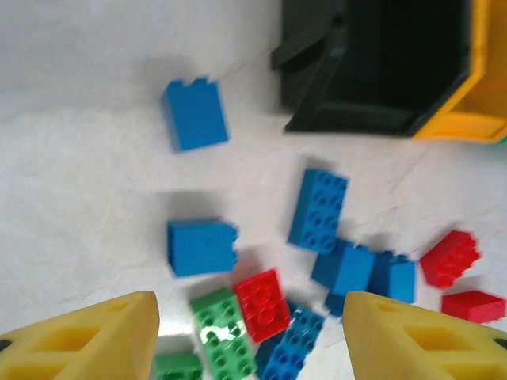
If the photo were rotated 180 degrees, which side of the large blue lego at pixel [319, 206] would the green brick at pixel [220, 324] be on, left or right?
right
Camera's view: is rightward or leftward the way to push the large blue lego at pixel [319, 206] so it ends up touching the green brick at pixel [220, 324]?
leftward
